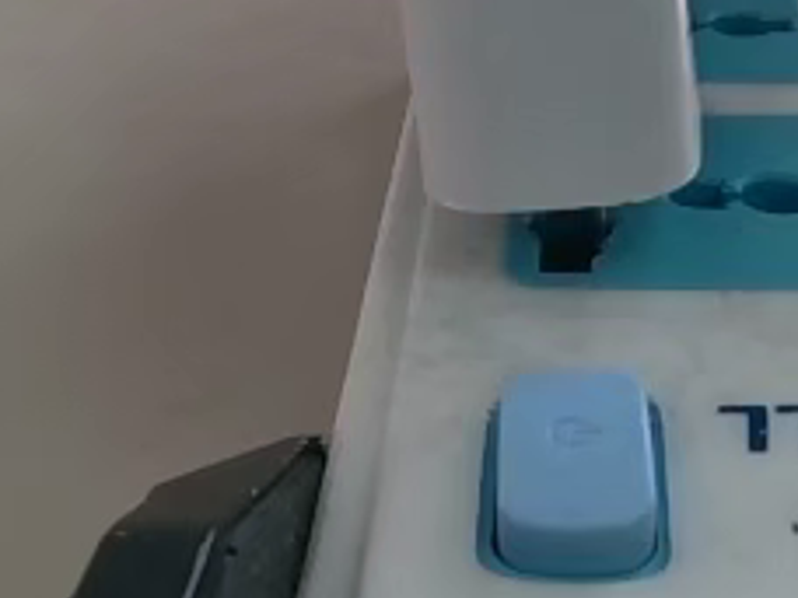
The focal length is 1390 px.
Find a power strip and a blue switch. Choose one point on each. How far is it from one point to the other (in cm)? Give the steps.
Power strip: pixel (715, 554), depth ≈ 9.2 cm
Blue switch: pixel (575, 484), depth ≈ 9.3 cm
Offset across the image ≈ 1.0 cm
Depth offset = 9.3 - 9.2 = 0.1 cm
Distance = √(offset across the image² + depth offset²) = √(1.0² + 0.1²) = 1.0 cm
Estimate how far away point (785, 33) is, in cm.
16.6
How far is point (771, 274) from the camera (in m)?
0.12
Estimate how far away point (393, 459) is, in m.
0.10
